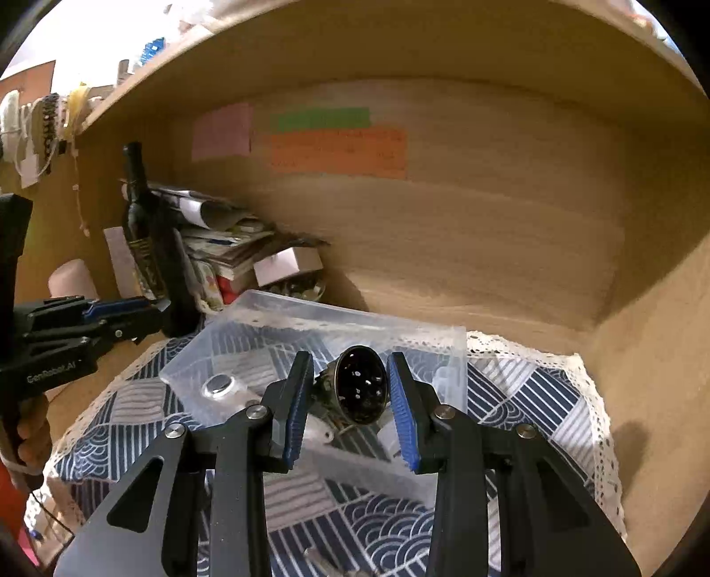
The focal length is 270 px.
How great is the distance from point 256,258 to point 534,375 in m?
0.391

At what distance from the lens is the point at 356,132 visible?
0.972ft

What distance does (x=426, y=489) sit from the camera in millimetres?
150

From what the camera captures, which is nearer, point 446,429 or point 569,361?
point 446,429

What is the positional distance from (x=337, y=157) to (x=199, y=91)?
217 millimetres

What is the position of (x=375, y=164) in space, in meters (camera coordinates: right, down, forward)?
(0.034, -0.161, 0.311)

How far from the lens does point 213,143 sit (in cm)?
37.4

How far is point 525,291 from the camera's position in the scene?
0.308 m

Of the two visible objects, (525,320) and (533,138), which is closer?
(533,138)

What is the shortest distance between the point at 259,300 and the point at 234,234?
0.102 m

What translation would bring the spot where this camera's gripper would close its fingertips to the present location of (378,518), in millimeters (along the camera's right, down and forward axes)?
(24, 142, 35)

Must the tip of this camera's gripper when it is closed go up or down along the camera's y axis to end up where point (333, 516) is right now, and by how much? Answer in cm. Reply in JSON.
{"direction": "down", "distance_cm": 14.1}

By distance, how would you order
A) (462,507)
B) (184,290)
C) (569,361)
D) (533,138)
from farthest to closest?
1. (184,290)
2. (569,361)
3. (533,138)
4. (462,507)

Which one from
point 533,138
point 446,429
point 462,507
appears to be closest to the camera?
point 462,507

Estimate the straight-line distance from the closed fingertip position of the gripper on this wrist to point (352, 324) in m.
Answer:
0.197

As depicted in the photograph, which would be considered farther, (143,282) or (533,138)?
(143,282)

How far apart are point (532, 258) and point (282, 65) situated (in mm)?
361

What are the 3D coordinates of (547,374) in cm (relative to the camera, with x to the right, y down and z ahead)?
(23.4, 9.4, 24.9)

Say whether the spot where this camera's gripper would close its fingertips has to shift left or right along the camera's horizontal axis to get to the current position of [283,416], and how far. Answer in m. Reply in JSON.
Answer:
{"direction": "left", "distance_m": 0.020}

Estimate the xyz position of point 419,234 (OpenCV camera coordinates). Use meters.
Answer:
(0.091, -0.077, 0.335)

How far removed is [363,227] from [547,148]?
0.262 meters

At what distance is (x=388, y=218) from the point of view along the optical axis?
341 millimetres

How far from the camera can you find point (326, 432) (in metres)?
0.191

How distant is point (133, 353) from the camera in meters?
0.317

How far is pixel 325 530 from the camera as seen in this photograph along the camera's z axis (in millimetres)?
155

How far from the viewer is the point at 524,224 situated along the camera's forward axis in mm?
272

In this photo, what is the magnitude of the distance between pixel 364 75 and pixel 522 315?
368 millimetres
